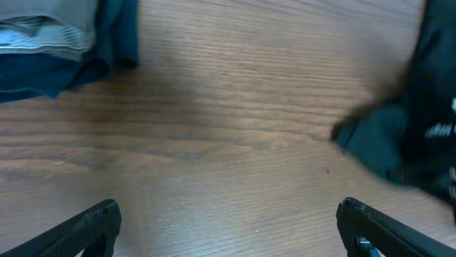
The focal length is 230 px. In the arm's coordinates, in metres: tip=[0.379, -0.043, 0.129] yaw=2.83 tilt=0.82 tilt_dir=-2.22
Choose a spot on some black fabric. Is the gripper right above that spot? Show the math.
Black fabric: at (401, 139)
Spot straight below the gripper: (179, 205)
Error right in the picture ≈ 0.311 m
Error up in the picture ≈ 0.090 m
Picture right, in the arm's axes = (cos(yaw), sin(yaw)) = (cos(2.83), sin(2.83)) = (-0.952, 0.307)
Picture up, in the arm's axes = (-sin(yaw), cos(yaw)) = (-0.307, -0.952)
Move = error right × picture right + error up × picture up = 0.311 × (-0.952, 0.307) + 0.090 × (-0.307, -0.952) = (-0.324, 0.010) m
New position = tip + move = (0.379, -0.043) + (-0.324, 0.010) = (0.055, -0.033) m
Distance to move = √((-0.324)² + 0.010²) = 0.324 m
Lined up (within 0.02 m)? 0.324 ≥ 0.02, so no
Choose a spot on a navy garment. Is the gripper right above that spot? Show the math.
Navy garment: at (38, 74)
Spot straight below the gripper: (179, 205)
Error right in the picture ≈ -0.112 m
Error up in the picture ≈ 0.088 m
Picture right, in the arm's axes = (cos(yaw), sin(yaw)) = (cos(2.83), sin(2.83)) = (-0.952, 0.307)
Picture up, in the arm's axes = (-sin(yaw), cos(yaw)) = (-0.307, -0.952)
Move = error right × picture right + error up × picture up = -0.112 × (-0.952, 0.307) + 0.088 × (-0.307, -0.952) = (0.080, -0.118) m
New position = tip + move = (0.379, -0.043) + (0.080, -0.118) = (0.459, -0.161) m
Distance to move = √(0.080² + (-0.118)²) = 0.143 m
Lined up (within 0.02 m)? 0.143 ≥ 0.02, so no
